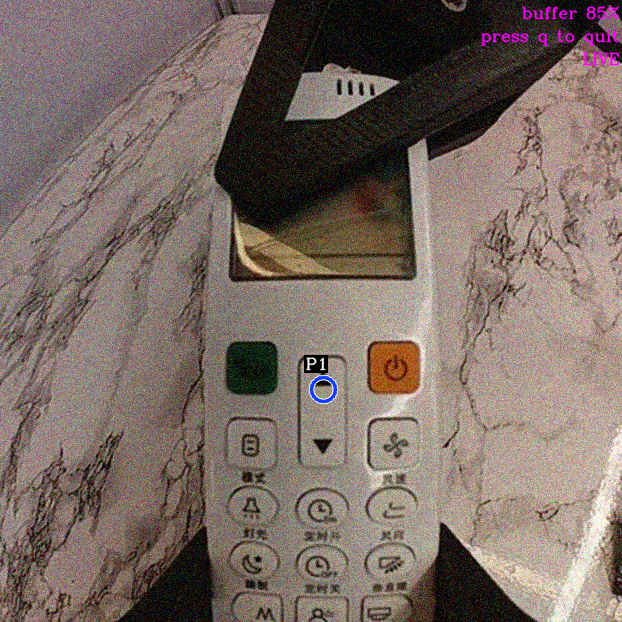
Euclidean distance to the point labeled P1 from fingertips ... 0.042 m
